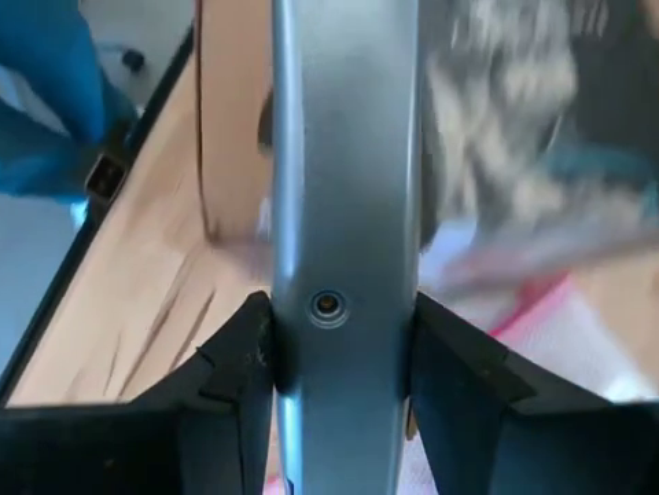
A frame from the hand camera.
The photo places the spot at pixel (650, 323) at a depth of 39.6 cm.
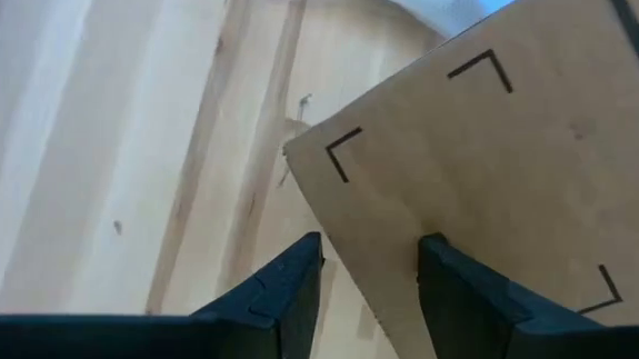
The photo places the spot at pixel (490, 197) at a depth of 10.1 cm.
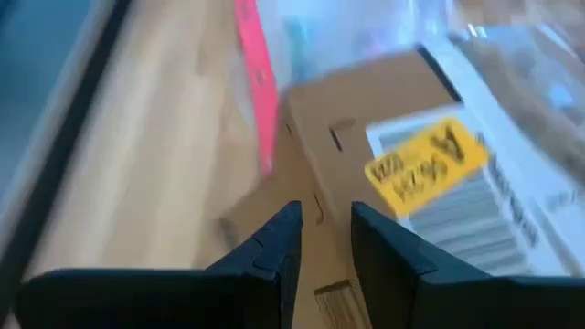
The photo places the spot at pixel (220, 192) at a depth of 29.9 cm.
